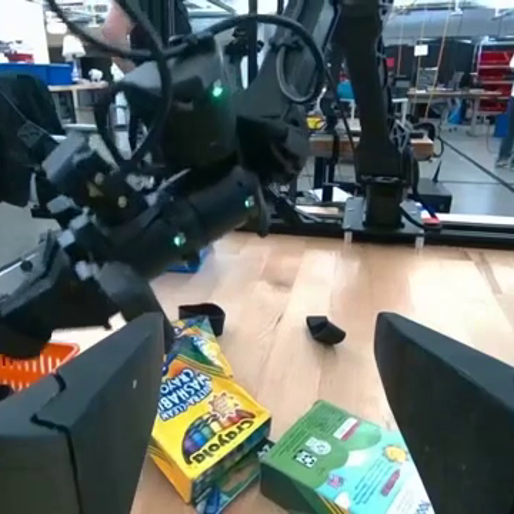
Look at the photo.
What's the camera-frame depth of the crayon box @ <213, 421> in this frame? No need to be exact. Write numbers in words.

Three hundred four millimetres.

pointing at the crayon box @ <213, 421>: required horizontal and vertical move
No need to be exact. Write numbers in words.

Twenty-three millimetres to the left / one hundred fifty-four millimetres down.

